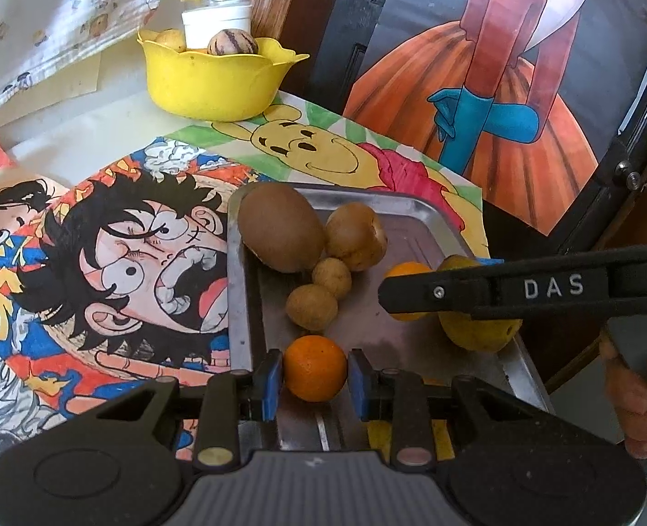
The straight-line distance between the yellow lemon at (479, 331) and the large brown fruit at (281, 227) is 136 mm.
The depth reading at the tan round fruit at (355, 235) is 221 mm.
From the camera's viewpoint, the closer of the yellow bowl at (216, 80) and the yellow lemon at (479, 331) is the yellow lemon.
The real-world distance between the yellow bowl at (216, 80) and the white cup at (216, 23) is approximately 71 mm.
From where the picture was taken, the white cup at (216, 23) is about 287 mm away.
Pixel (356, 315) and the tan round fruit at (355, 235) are 52 mm apart.
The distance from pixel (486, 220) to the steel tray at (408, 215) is 548 mm.
